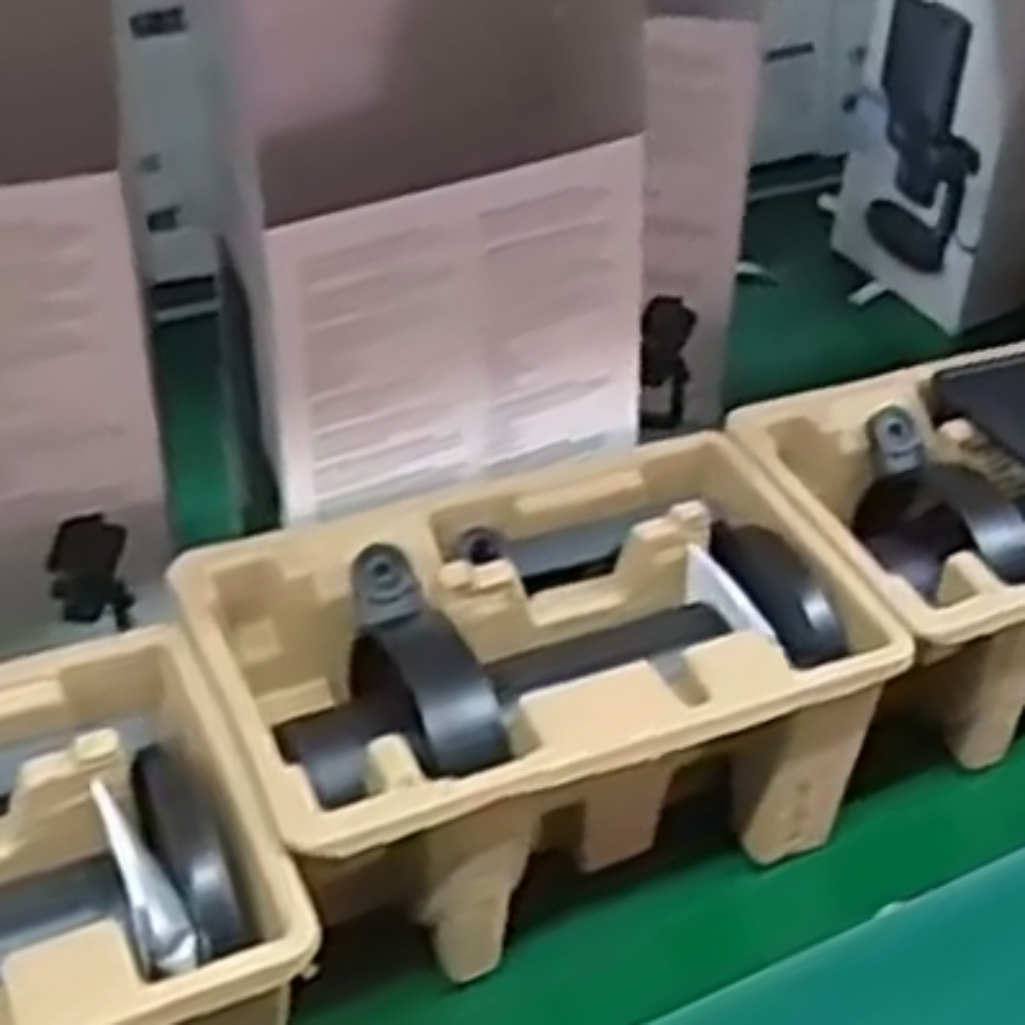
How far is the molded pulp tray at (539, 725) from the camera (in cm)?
59.9
